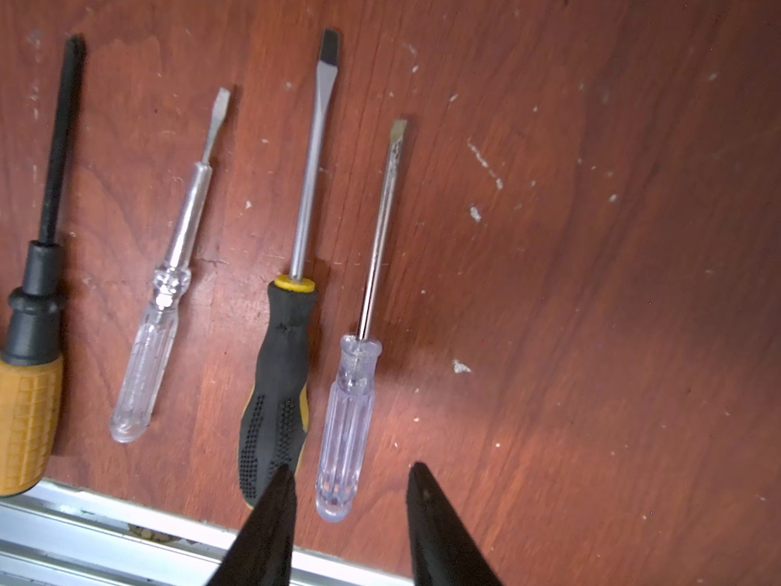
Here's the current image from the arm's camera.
Which way and how far, horizontally and vertically, to line the fingers up with the aluminium rail @ (44, 512)? Use a full sentence.
To point right at the aluminium rail @ (44, 512), I need to shift 152 mm left and 73 mm down.
if the hand moves 16 mm straight ahead, does it still fall short of the aluminium rail @ (44, 512)
True or false?
True
